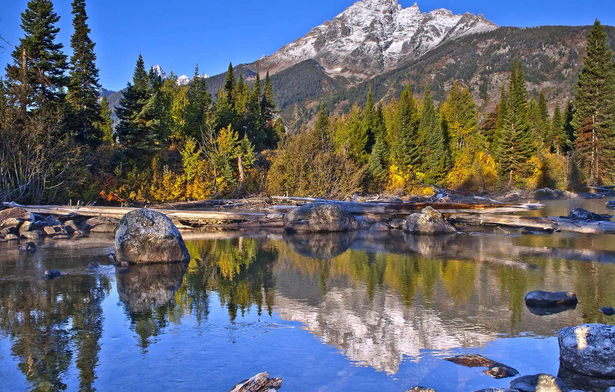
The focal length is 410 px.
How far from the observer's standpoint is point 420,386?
447 centimetres

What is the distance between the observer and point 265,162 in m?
39.2

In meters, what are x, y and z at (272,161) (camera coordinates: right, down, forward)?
(-2.78, -2.74, 32.25)

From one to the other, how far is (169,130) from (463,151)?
35515mm

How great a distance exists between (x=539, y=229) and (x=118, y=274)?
16.8 meters

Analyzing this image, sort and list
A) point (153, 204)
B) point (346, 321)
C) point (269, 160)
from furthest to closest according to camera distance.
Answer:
point (269, 160)
point (153, 204)
point (346, 321)

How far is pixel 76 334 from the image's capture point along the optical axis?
19.5 ft

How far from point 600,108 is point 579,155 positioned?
6.19 m

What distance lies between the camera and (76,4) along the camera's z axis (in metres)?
34.4

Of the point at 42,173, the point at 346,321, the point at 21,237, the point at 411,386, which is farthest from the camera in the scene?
the point at 42,173

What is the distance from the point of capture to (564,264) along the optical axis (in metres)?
10.9

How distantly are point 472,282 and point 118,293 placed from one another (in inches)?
293

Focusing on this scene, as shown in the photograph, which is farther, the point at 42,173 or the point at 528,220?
the point at 42,173

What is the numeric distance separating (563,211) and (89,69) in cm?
3683

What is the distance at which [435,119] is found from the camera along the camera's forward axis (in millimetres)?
50812

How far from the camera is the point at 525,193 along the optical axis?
156 ft

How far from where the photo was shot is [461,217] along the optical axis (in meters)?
20.1

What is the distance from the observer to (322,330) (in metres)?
6.16

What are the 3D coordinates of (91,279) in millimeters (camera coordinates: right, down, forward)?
(-4880, 1880, 9250)

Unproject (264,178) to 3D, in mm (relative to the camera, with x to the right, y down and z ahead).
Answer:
(-3376, -1369, 32406)

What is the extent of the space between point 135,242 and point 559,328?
9762 millimetres

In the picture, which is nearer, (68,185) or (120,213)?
(120,213)

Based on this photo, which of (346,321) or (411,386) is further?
(346,321)
